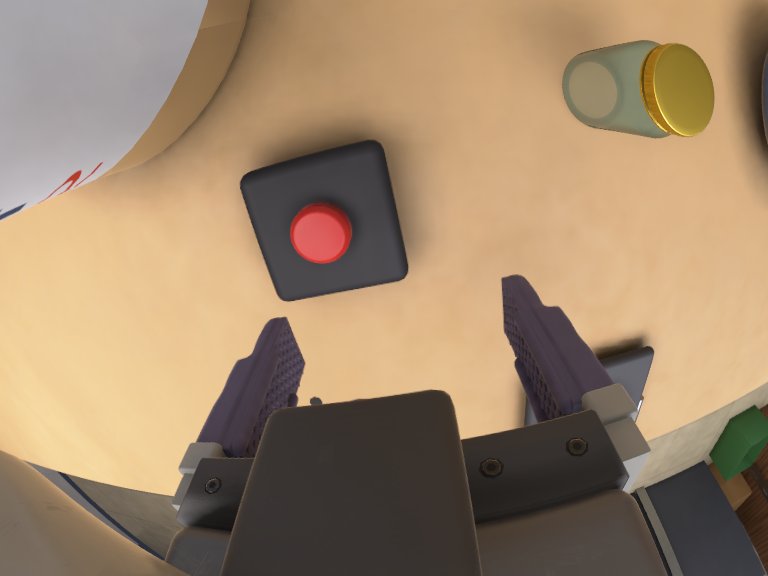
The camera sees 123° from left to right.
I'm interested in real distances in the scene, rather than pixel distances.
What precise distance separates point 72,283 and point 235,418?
0.323 metres

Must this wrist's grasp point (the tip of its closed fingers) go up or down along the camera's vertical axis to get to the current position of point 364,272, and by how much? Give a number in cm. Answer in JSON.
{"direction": "up", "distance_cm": 2.6}

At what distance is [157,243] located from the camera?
0.250 meters

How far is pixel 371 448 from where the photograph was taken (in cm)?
4.6

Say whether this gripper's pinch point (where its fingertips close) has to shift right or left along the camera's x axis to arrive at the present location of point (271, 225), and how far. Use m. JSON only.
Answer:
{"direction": "left", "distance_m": 0.075}

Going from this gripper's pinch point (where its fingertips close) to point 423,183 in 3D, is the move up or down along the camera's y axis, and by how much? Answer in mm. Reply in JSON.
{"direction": "up", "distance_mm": 85}

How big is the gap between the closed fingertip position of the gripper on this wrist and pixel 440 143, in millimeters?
129

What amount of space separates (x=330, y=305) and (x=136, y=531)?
455.5 centimetres

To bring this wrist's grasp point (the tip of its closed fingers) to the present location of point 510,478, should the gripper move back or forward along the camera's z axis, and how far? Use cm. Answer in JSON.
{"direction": "back", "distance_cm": 10.0}

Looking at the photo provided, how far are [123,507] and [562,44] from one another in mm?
4137

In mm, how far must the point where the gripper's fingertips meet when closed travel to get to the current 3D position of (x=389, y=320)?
122

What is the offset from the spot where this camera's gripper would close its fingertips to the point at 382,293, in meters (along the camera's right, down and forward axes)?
(-0.007, -0.012, 0.111)

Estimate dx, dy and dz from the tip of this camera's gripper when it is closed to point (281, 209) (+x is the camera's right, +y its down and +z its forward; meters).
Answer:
(-0.067, -0.063, 0.048)

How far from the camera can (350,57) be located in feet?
0.630

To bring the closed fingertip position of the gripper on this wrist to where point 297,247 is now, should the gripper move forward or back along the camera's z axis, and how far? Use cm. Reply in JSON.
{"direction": "forward", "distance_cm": 4.6}

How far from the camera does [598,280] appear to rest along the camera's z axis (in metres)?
0.260

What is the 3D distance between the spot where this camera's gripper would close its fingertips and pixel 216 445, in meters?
0.092

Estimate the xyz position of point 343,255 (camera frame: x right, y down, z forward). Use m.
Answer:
(-0.025, -0.020, 0.219)

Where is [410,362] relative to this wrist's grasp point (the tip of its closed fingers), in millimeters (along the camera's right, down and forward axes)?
(17, 47, 141)

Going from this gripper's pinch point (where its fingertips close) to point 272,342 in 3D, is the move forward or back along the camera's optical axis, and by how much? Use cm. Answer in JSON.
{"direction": "back", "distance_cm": 1.9}
